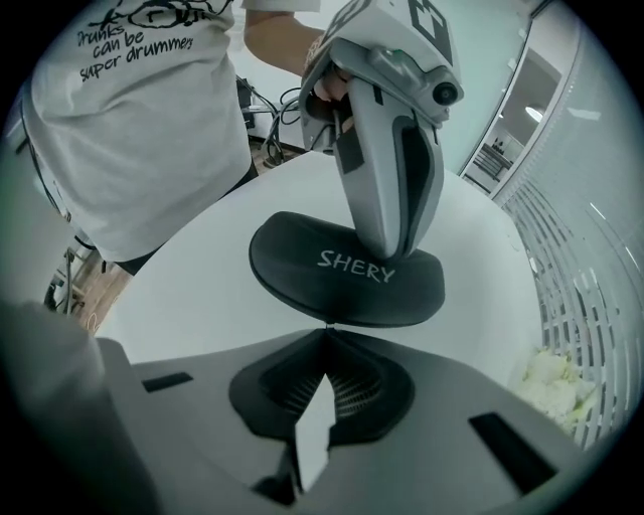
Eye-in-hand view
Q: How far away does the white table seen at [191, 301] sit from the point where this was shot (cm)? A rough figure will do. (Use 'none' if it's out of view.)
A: 13
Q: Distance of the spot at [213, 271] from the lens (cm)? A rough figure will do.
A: 15
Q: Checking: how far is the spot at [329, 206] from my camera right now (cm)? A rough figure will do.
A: 21
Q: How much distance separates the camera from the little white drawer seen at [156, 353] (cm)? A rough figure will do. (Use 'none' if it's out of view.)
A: none
